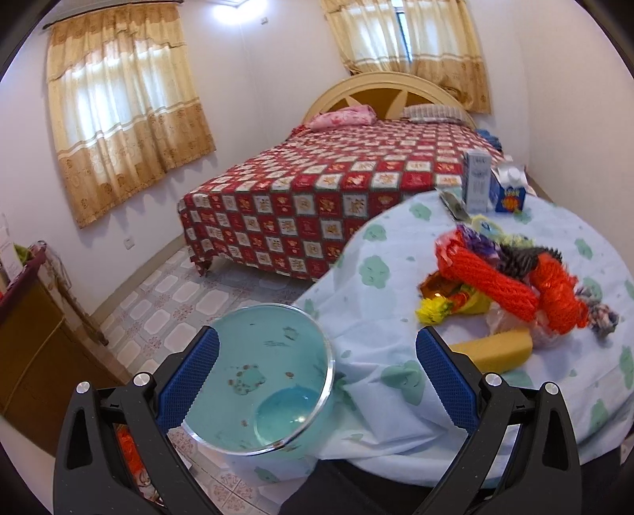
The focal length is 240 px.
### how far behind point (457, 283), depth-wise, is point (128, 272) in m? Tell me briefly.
1.34 metres.

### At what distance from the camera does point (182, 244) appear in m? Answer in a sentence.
Its depth is about 2.06 metres.

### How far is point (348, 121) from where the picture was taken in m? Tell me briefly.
1.96 metres from the camera.

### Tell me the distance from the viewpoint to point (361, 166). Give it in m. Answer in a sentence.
I'd estimate 0.79 metres.

